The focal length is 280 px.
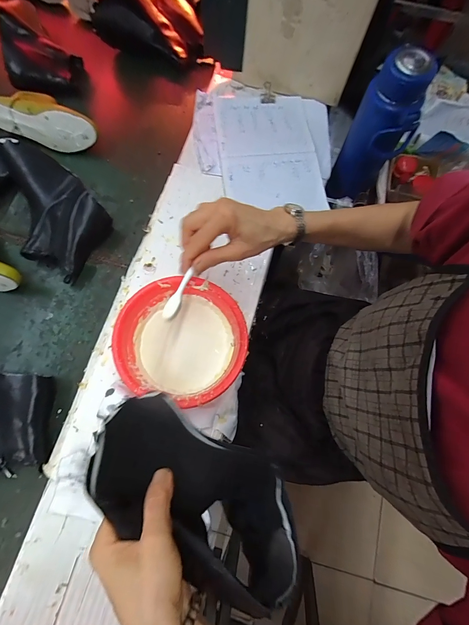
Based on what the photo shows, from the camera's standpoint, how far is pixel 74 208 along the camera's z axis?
0.50 meters

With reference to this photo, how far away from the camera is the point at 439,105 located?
23.68 inches

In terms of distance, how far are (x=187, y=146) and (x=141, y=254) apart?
0.26 metres

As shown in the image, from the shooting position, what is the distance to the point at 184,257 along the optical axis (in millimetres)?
354

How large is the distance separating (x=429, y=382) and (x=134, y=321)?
374 millimetres

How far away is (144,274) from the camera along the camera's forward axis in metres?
0.51

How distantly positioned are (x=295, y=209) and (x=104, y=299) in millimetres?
379

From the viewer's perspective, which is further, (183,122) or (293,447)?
(183,122)

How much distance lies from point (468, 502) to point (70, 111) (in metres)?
0.81

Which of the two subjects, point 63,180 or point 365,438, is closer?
point 365,438

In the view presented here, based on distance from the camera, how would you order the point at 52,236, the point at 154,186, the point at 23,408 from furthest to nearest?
the point at 154,186
the point at 52,236
the point at 23,408

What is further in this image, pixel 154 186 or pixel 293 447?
pixel 154 186

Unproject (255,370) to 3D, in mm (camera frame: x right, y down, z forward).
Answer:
(41, 115, 553)

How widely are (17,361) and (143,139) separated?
52.9cm

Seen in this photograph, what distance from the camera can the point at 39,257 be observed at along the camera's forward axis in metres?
0.52

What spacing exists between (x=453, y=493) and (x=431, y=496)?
0.047ft

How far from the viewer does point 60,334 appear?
0.51m

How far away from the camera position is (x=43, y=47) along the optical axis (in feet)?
2.08

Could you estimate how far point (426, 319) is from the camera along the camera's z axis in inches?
9.10

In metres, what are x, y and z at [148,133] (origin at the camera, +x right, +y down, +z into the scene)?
(-0.196, -0.411, 0.637)

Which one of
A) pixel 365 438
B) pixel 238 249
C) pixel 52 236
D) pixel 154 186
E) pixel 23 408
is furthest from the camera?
pixel 154 186

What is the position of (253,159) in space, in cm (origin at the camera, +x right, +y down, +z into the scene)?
(4.0, -31.9, 58.1)

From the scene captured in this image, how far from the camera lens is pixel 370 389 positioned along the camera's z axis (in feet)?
0.94
